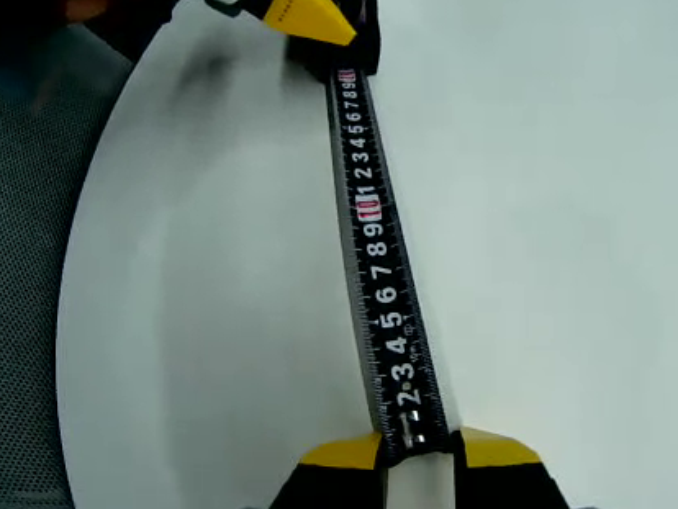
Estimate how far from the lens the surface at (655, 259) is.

12.4 cm.

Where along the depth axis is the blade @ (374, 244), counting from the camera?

13.4 cm.

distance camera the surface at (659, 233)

12.9 cm.

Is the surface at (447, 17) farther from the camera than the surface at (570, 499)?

Yes.

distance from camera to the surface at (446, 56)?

20.1 cm.

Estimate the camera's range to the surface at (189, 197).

18.8 cm.

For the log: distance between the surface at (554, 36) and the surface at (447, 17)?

9.0 cm.

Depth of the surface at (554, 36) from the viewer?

20.3 cm.

